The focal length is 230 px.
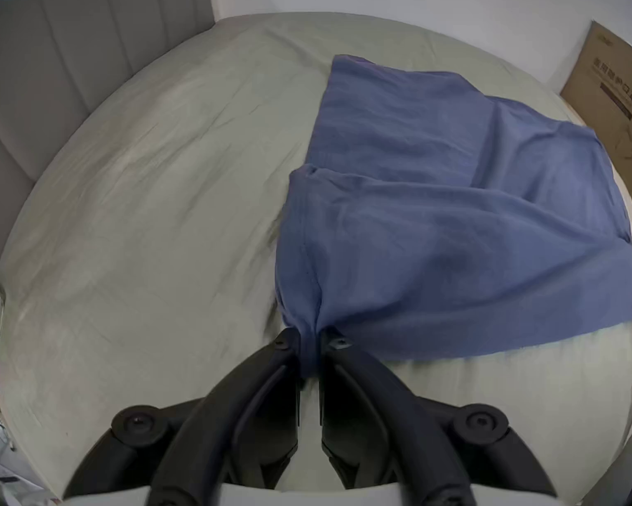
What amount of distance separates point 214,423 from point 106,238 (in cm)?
16.7

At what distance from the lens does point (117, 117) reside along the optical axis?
210 millimetres

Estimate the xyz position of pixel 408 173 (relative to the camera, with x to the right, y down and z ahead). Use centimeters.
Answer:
(6.9, -5.8, 16.0)

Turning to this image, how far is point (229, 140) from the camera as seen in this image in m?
0.17

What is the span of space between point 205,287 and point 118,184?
142 millimetres

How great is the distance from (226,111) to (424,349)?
0.26 meters

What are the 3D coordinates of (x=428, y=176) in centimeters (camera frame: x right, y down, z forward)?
(8.6, -5.7, 15.9)

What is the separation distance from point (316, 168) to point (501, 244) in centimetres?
14.0

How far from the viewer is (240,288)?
0.12 m

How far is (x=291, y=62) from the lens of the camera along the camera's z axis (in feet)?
0.82

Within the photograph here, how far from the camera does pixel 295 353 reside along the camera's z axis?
8.6cm

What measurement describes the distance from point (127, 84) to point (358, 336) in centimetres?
54.9

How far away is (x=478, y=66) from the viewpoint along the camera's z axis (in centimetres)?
33.6

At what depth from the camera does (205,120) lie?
0.615 feet

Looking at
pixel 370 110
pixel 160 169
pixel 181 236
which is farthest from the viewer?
pixel 370 110

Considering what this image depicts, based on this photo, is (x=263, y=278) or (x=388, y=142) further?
(x=388, y=142)

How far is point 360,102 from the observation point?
0.650 ft

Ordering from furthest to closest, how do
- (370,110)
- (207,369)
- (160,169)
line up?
(370,110)
(160,169)
(207,369)

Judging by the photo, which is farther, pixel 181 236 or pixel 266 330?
pixel 181 236

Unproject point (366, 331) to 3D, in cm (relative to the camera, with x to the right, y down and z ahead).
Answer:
(2.6, 4.1, 11.6)

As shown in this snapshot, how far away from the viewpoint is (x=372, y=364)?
0.08 m

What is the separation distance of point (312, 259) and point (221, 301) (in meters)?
0.06

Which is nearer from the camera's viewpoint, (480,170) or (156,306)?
(156,306)
